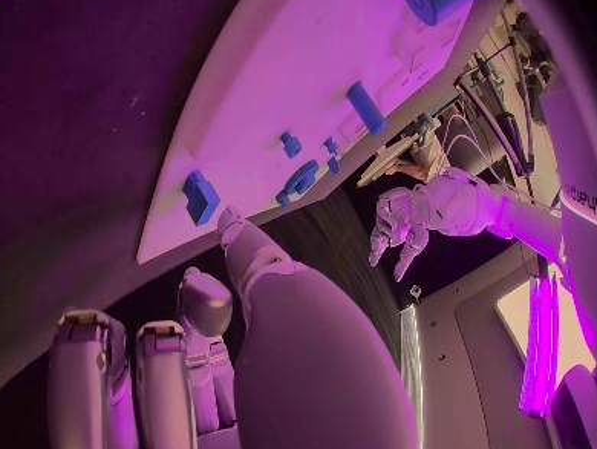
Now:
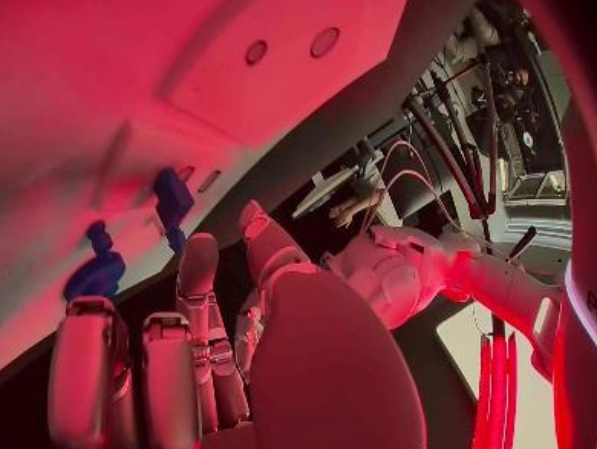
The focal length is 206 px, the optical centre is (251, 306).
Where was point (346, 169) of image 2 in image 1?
[407, 137]
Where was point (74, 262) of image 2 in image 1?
[305, 160]
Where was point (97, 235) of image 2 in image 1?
[328, 146]
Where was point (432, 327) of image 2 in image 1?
[493, 301]
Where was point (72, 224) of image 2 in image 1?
[326, 136]
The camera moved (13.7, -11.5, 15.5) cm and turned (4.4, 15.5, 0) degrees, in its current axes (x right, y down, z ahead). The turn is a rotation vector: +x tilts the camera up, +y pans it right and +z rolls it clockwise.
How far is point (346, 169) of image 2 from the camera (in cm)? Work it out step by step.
Match in image 1: (407, 137)
Lens distortion: too large to triangulate
Depth ~ 124.5 cm
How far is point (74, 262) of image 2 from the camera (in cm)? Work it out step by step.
Match in image 1: (305, 160)
Lens distortion: too large to triangulate
Depth ~ 12.0 cm
